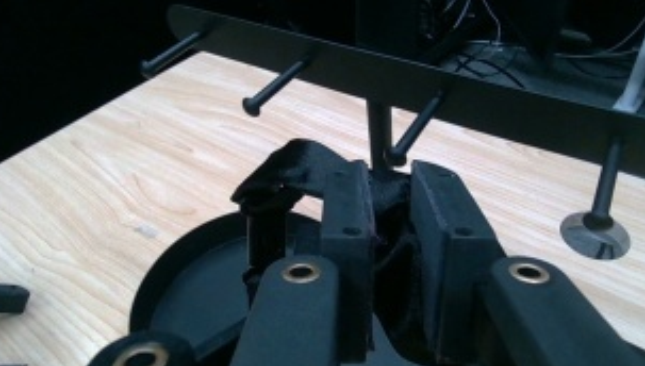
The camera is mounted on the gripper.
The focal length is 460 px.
Q1. How far off is pixel 88,130 from pixel 105,203 in centimetres?
A1. My estimate is 14.2 cm.

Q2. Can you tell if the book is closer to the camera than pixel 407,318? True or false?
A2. I don't see the book anywhere in the frame.

Q3. Is pixel 118,196 or is the tray the farther one from the camera?
A3. Pixel 118,196 is further away.

Q4. Of pixel 599,1 and pixel 241,256, which lies nearer to the camera?
A4. That's pixel 241,256.

